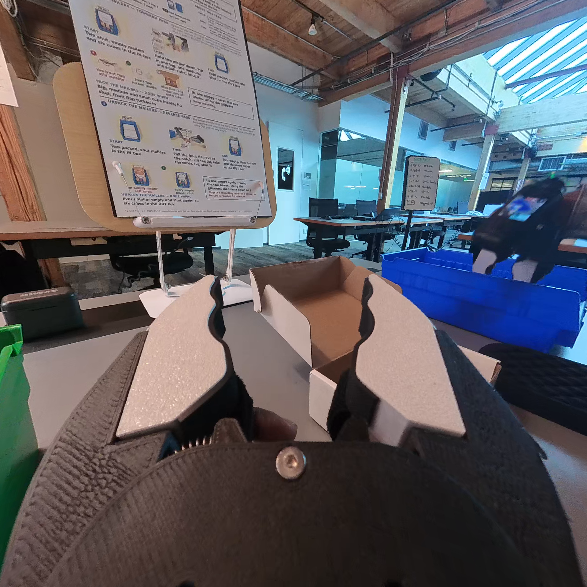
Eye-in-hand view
(1) I need to know which is nearer the camera, the spot at pixel <183, 64> or the spot at pixel <389, 450>.
Solution: the spot at pixel <389, 450>
(2) What is the depth value of the spot at pixel <11, 231>? Give it in centimeters.
Solution: ~119.6 centimetres
(3) Work out how far the spot at pixel <398, 330> is from the camera's viewpoint. Give it in centimeters.
Solution: ~8.7 centimetres
(4) How far off is the spot at pixel <244, 417> from the spot at pixel <398, 330>? Give it in centimeters.
Solution: ~17.5 centimetres
(5) Please determine how far apart the spot at pixel <389, 450> and the spot at pixel <11, 231> are. Give it in centimeters.
Solution: ~183.2 centimetres
(6) Say whether the spot at pixel <79, 149> is located less than 14 centimetres from the camera that shot this.
Solution: no
(7) Which is further into the scene, the spot at pixel <64, 313> or the spot at pixel <244, 417>?
Solution: the spot at pixel <64, 313>
